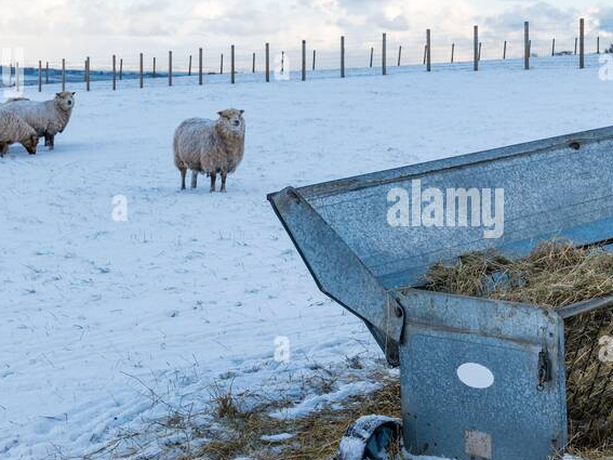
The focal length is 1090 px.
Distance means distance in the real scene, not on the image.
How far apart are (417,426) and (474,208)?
4.92ft

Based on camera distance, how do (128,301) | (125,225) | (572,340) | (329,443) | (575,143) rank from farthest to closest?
(125,225)
(128,301)
(575,143)
(329,443)
(572,340)

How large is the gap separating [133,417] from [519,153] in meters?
2.64

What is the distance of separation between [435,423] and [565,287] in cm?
84

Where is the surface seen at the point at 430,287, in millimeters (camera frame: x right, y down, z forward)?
(605, 279, 5308)

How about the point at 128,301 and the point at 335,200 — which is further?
the point at 128,301

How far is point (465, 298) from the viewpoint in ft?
15.0

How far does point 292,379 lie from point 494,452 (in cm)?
220

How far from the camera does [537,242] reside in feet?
20.2

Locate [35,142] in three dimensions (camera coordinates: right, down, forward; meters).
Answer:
(-5.22, -1.69, 22.17)

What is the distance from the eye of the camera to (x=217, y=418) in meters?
5.98

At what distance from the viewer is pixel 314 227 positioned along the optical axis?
200 inches

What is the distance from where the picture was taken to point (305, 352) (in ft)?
23.8

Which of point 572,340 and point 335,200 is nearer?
point 572,340

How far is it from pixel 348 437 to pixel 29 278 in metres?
6.15

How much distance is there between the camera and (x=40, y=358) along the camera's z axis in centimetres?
752

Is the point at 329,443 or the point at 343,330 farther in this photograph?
the point at 343,330

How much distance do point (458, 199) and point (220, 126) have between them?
10.5 meters

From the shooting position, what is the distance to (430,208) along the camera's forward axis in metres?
5.71

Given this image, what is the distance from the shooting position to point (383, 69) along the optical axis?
4290 cm

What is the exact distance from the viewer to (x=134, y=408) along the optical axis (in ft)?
20.7

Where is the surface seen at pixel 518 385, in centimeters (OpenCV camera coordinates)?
(87, 64, 445)

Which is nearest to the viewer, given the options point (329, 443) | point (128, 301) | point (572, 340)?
point (572, 340)
